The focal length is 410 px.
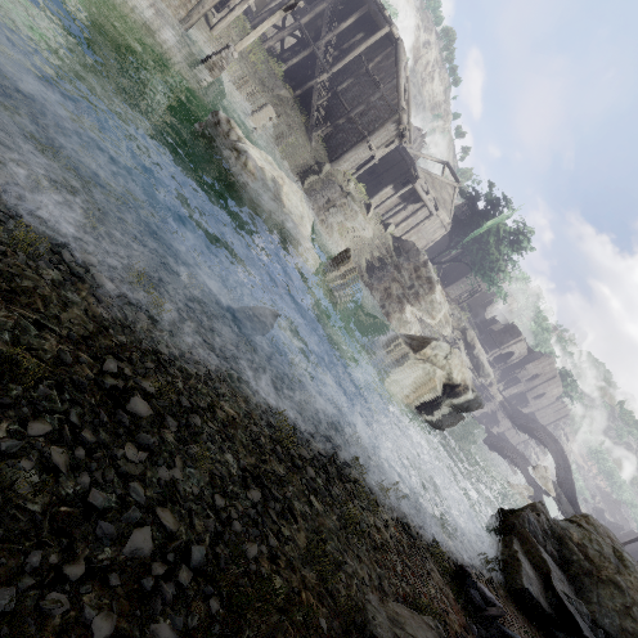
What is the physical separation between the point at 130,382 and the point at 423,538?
7.40 metres

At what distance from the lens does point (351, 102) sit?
31601mm

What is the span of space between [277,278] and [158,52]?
10641 mm

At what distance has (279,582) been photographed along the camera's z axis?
4034mm

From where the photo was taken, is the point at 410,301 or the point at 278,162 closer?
the point at 278,162

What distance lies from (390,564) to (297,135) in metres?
28.2

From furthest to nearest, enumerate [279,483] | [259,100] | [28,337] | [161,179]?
[259,100], [161,179], [279,483], [28,337]

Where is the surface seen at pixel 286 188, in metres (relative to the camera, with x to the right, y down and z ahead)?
(-1.24, -5.10, 15.88)

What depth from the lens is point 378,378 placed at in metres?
18.7

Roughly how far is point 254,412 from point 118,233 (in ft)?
12.0

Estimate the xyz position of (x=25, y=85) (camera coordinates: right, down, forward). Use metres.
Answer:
(-5.33, -4.27, 7.60)

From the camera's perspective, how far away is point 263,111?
25.0m

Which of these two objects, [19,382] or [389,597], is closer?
[19,382]

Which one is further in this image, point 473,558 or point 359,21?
point 359,21

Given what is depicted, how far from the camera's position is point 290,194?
16033 mm

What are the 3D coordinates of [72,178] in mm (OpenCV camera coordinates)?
(-3966, -2295, 6779)

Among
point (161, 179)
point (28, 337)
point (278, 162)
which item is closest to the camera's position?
point (28, 337)

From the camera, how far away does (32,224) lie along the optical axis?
5.01 metres

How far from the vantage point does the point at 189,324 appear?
21.7 ft

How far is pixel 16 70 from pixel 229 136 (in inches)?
268

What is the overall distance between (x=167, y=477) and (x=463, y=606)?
6.92m

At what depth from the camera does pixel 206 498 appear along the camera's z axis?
4.06 meters

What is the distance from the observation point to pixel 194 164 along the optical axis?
13.2 meters
